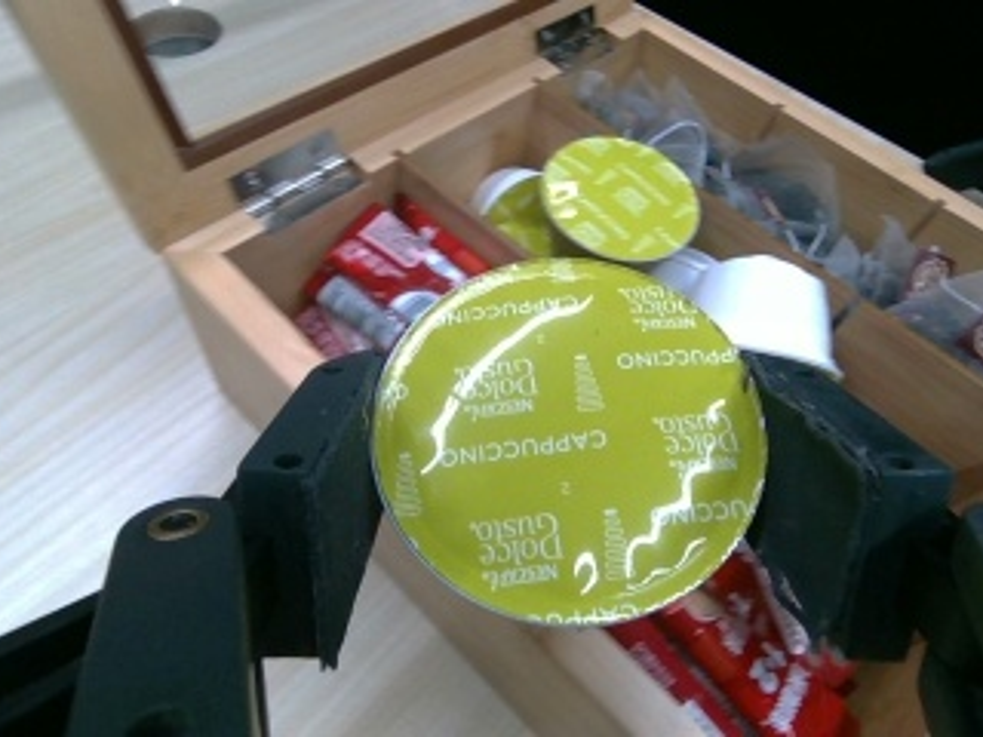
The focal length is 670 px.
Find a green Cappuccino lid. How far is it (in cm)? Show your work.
Location: (569, 437)
Edge pixels: (433, 306), (705, 577)
Span in the image = sqrt((705 - 433)^2 + (577 - 306)^2) = 384 px
True span ≈ 5.0 cm
Depth = focal length * true span / span in the image = 670 * 5.0 / 384 = 8.7 cm
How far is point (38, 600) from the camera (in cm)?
20.4
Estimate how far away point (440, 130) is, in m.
0.233
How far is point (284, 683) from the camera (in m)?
0.198
